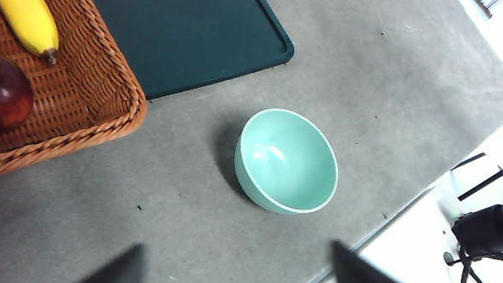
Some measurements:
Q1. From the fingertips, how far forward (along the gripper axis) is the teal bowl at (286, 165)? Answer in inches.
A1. 13.0 inches.

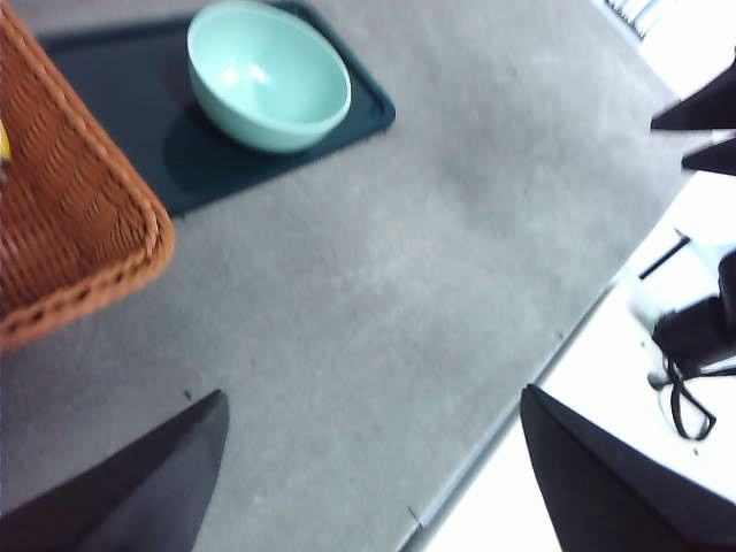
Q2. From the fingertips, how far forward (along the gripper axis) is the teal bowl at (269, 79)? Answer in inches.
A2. 14.2 inches.

